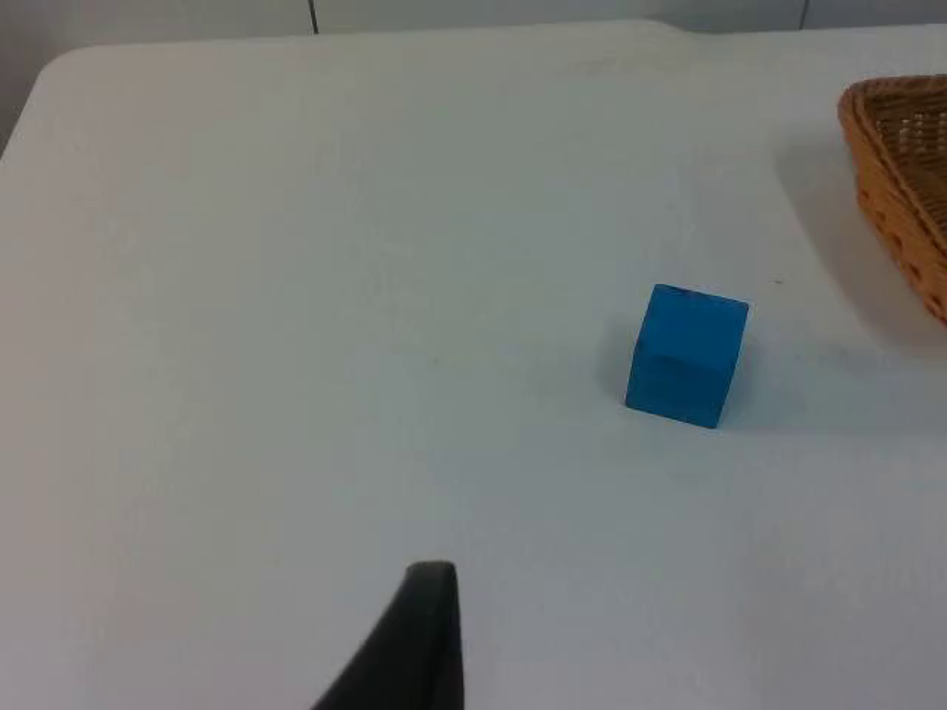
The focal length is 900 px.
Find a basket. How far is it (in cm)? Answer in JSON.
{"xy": [892, 119], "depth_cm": 56.7}
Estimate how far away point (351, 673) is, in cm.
9.0
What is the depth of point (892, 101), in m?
0.559
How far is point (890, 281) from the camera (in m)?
0.544
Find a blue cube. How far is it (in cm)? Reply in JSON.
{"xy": [691, 332], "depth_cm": 45.2}
